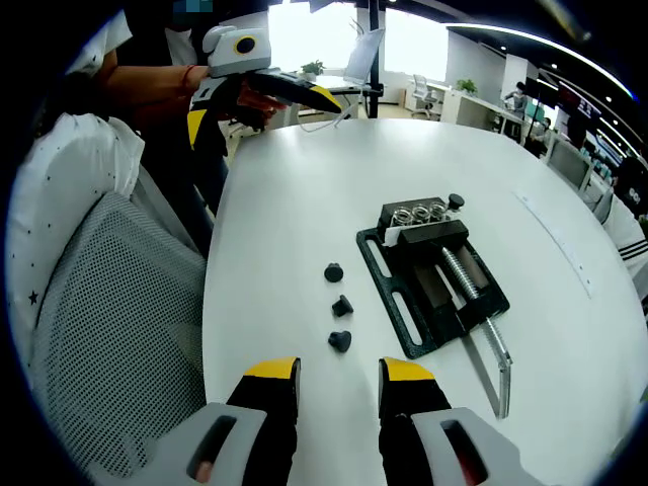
Input: depth of the point at (369,383)
a. 15.0 centimeters b. 10.4 centimeters
Output: a.
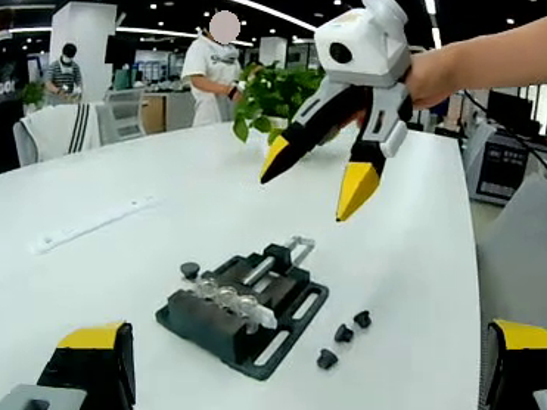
Input: depth of the point at (502,224)
a. 40.6 centimeters b. 78.1 centimeters c. 21.1 centimeters
Output: a.
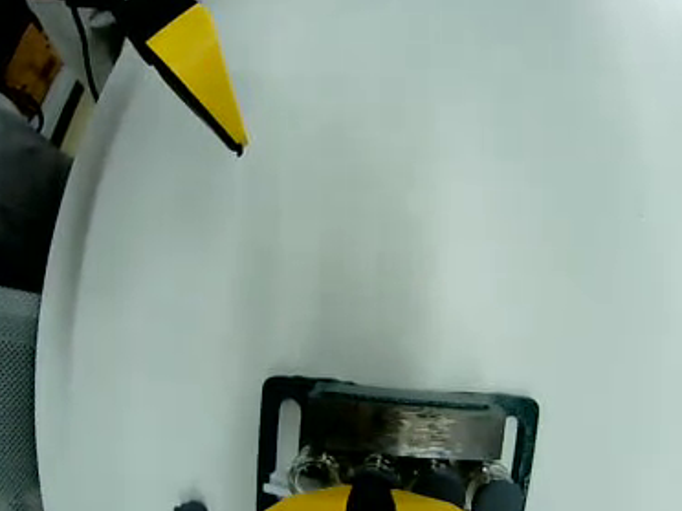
Input: depth of the point at (79,455)
a. 9.4 centimeters b. 18.7 centimeters
Output: b.
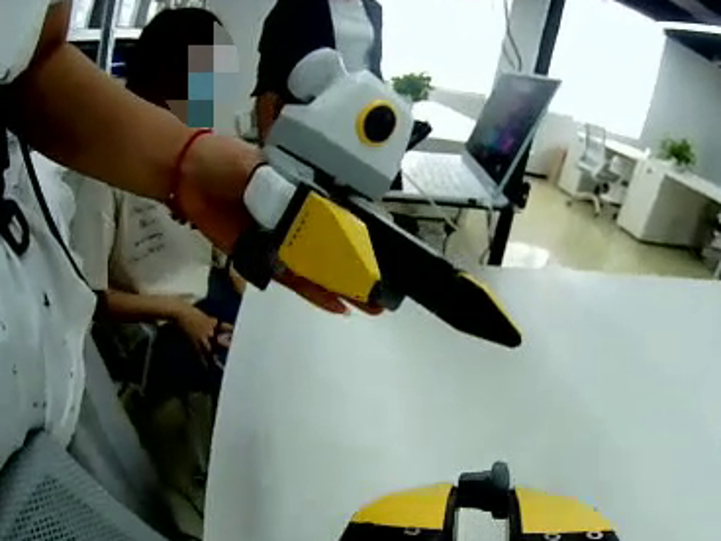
Input: depth of the point at (328,0)
a. 106.5 centimeters b. 160.2 centimeters
Output: a.
